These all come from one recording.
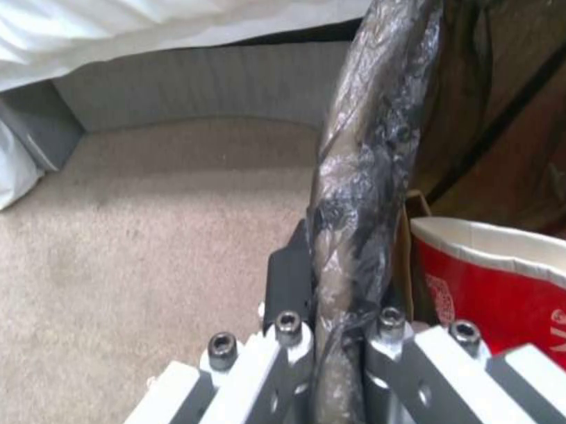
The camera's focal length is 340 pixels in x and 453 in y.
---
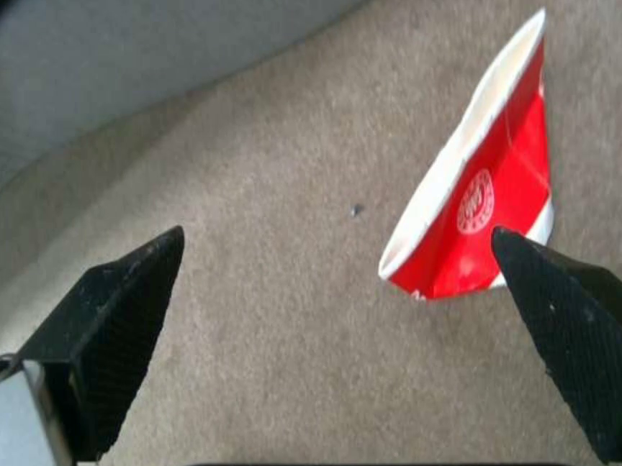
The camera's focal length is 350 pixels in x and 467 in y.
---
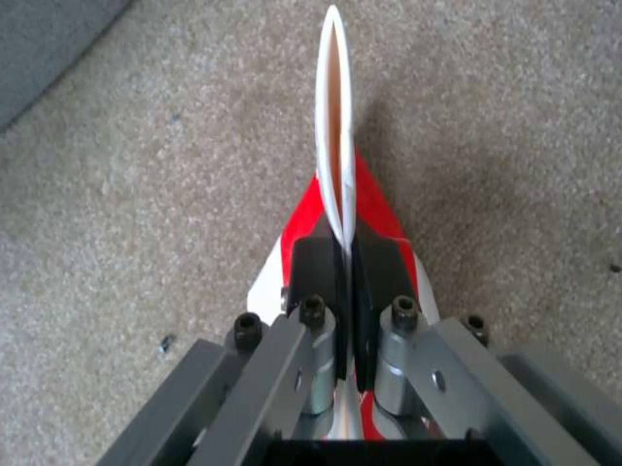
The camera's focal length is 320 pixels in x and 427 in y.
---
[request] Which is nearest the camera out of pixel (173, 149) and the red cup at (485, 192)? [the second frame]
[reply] I'd say the red cup at (485, 192).
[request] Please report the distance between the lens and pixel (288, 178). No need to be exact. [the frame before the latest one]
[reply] Maybe 15 inches.
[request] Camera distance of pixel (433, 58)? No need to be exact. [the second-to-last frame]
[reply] Close to 13 inches.
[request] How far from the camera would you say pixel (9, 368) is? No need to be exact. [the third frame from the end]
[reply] Its depth is about 22 inches.
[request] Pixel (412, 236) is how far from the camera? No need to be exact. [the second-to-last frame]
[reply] It's roughly 9 inches from the lens.
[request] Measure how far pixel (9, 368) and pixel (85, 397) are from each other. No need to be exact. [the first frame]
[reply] About 6 inches.
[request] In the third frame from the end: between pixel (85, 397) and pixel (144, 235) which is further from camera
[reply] I'd go with pixel (144, 235).
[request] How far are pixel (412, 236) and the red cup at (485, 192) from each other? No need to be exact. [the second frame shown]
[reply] It's about 3 inches.
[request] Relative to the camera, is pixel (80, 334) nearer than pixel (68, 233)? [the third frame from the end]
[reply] yes
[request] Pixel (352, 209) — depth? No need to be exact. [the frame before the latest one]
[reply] Maybe 13 inches.
